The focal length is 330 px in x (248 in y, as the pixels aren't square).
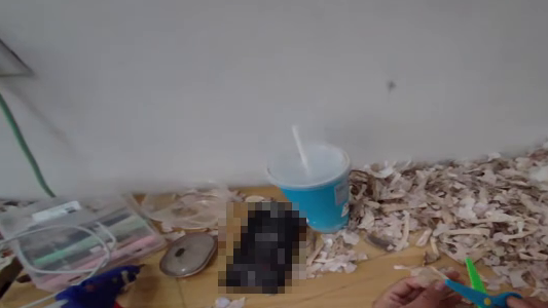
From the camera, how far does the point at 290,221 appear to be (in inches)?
18.10

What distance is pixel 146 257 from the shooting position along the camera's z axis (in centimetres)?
49.5

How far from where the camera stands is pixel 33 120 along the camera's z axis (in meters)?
0.527

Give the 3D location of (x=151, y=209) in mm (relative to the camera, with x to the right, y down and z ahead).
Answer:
(-185, 122, 573)

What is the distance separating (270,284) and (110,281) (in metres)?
0.179

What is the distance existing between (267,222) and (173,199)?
19.3 cm

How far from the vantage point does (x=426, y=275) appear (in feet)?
0.905

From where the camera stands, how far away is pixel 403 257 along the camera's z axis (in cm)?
37.3

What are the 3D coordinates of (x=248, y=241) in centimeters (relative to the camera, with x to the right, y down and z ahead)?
(-3.8, 16.0, 45.6)

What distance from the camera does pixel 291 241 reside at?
450mm

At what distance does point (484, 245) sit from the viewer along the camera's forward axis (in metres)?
0.347

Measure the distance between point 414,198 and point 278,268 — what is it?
0.239 meters

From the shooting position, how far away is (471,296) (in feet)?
0.798

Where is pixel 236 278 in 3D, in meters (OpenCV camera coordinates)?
(-0.057, 0.223, 0.438)

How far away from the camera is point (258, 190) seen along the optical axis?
575mm
